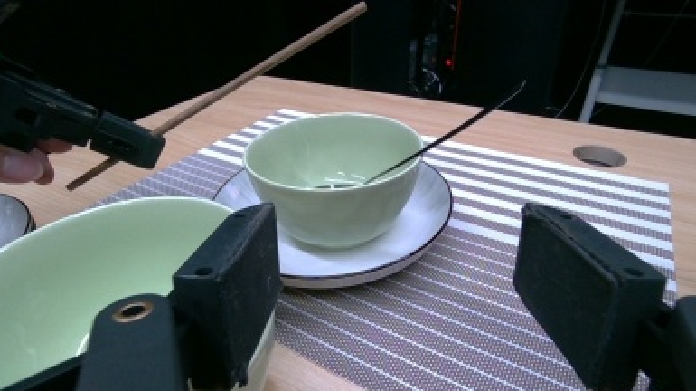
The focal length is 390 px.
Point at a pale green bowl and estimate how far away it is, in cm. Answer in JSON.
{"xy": [337, 149], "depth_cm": 32.2}
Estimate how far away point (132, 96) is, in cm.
106.0
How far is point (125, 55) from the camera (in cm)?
101.9
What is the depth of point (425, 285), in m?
0.258
